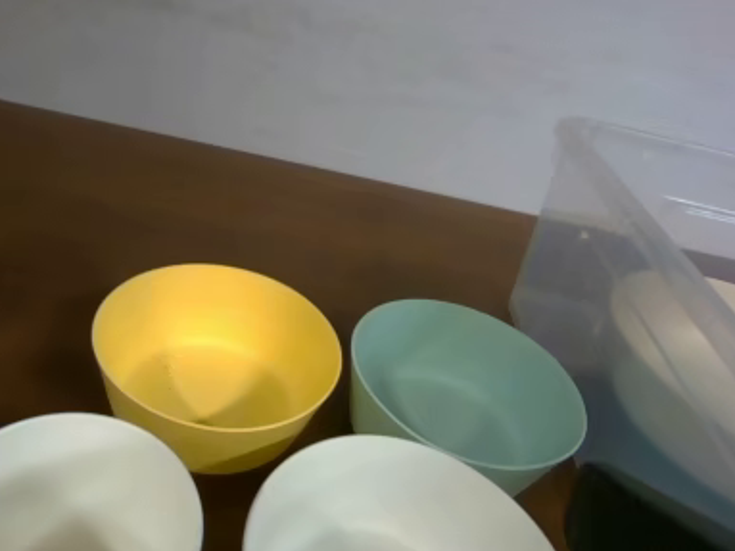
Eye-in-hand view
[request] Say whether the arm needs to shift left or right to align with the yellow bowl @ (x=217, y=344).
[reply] From what I can see, left.
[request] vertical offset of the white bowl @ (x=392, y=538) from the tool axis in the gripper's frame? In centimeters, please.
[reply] Shift 14.9 centimeters down.
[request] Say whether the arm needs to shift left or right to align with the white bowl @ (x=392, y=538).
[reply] From what I can see, right.
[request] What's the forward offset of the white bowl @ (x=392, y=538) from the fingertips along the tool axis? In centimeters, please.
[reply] I'd say 12.3 centimeters.
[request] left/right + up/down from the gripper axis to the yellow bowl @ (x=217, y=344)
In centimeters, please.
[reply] Move 3.4 centimeters left and 12.0 centimeters down.
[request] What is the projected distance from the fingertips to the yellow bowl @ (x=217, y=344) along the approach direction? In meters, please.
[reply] Around 0.235 meters to go.
